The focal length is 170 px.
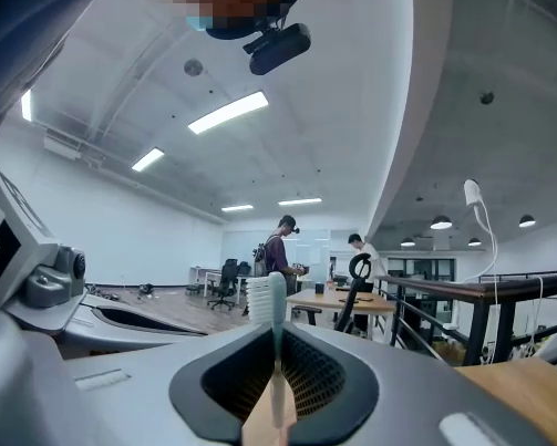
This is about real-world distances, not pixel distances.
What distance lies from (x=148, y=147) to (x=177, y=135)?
1081mm

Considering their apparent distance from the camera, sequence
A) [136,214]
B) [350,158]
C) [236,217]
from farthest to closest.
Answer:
[236,217] > [136,214] > [350,158]

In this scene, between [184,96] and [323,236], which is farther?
[323,236]

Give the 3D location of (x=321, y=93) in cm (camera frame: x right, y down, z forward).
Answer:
(65.4, -201.7, 223.7)

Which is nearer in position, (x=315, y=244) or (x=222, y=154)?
(x=222, y=154)

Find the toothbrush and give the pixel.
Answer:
[275,315]

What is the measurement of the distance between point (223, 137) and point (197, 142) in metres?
0.65

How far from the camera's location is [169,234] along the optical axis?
4904mm

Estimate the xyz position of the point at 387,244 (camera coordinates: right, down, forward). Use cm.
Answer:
(385.2, 68.8, 529.2)

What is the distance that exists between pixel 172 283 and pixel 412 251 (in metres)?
8.10

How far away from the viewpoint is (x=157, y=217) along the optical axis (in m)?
4.65

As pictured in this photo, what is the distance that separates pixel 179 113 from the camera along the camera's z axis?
2.63 metres

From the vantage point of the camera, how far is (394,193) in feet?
6.75

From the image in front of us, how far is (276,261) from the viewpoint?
1914 millimetres

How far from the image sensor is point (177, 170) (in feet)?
14.96

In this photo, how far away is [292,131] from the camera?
309.0 cm

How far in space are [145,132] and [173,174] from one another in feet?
6.16

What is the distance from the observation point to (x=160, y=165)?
13.919ft
